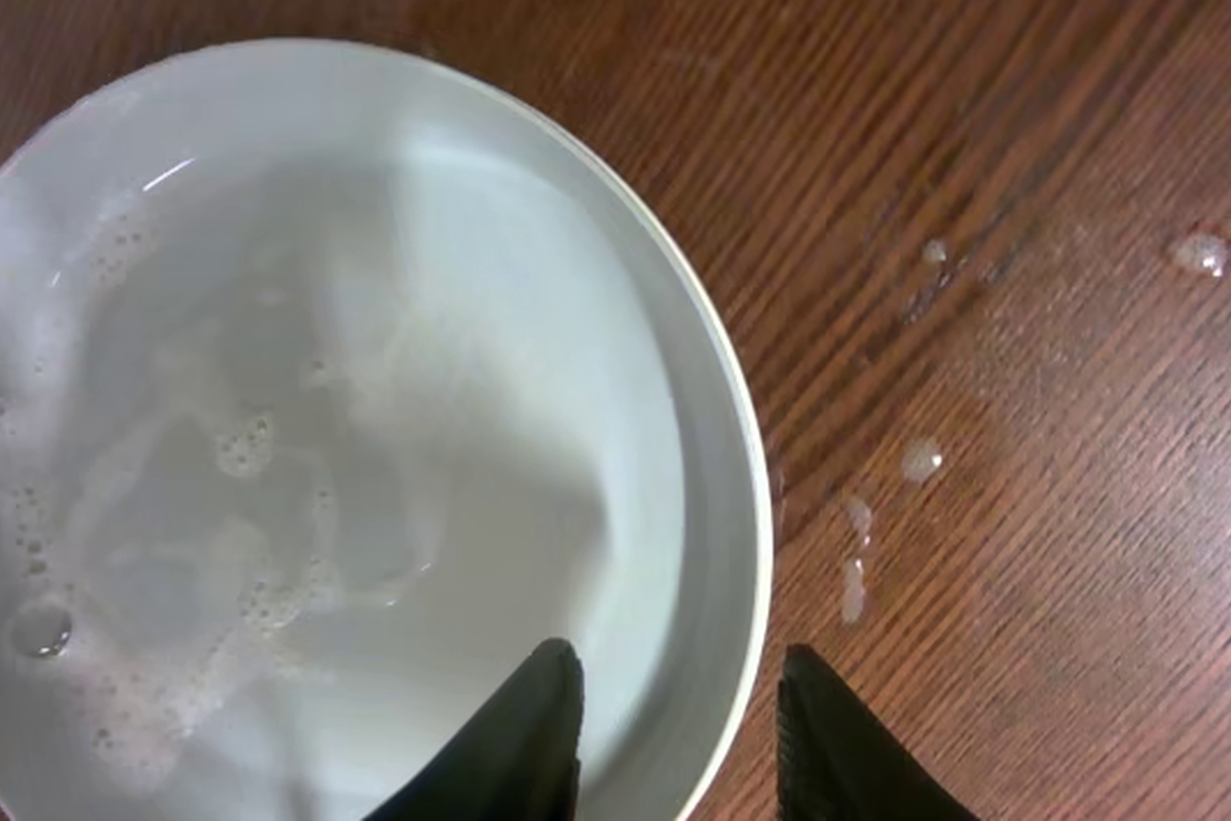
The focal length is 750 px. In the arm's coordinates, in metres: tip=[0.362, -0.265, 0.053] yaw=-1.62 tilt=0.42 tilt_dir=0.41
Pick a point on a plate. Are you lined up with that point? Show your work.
Plate: pixel (288, 454)
Spot straight below the gripper: (720, 579)
Gap right in the image ≈ -0.094 m
Gap up in the image ≈ 0.020 m
Image right, in the arm's axes = (cos(yaw), sin(yaw)) = (cos(-1.62), sin(-1.62)) = (-0.049, -0.999)
Image up, in the arm's axes = (-sin(yaw), cos(yaw)) = (0.999, -0.049)
Move = gap right · image right + gap up · image up = -0.094 · (-0.049, -0.999) + 0.020 · (0.999, -0.049) = (0.025, 0.093) m
New position = tip + move = (0.362, -0.265) + (0.025, 0.093) = (0.387, -0.172) m
Distance to move = √(0.025² + 0.093²) = 0.096 m
Lined up (within 0.02 m)? 0.096 ≥ 0.02, so no
